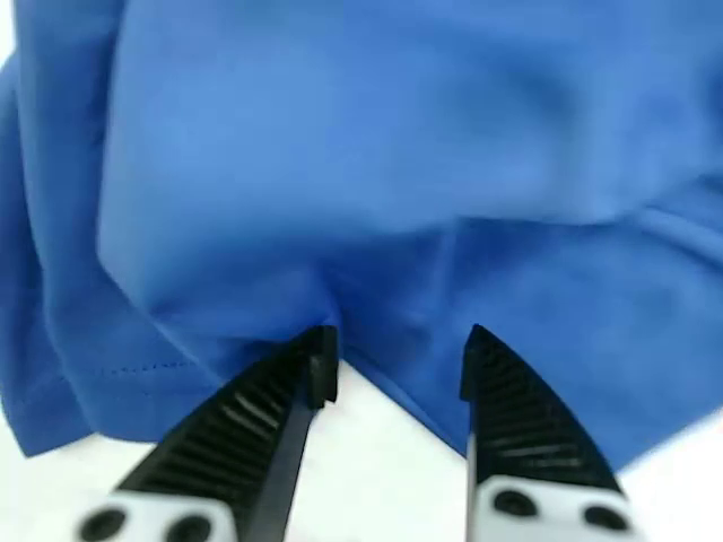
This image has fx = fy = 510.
Prompt: I want to know how far the point at (597, 439) is from the camera. (in centimeters) Answer in a sentence.
Response: That's 15.5 centimetres.

Prompt: I want to know how far the point at (310, 399) is from the camera. (in centimeters) Answer in a sentence.
Response: That's 11.7 centimetres.

Prompt: I want to know how far the point at (626, 377) is from the camera. (in centimeters) Answer in a sentence.
Response: That's 15.0 centimetres.

Prompt: I want to know how far the point at (412, 20) is from the camera. (in centimeters) Answer in a sentence.
Response: That's 11.9 centimetres.

Prompt: I want to know how far the point at (512, 116) is from the camera. (in centimeters) Answer in a sentence.
Response: That's 12.7 centimetres.

Prompt: I want to know how far the point at (102, 416) is from the camera. (in centimeters) Answer in a sentence.
Response: That's 15.2 centimetres.

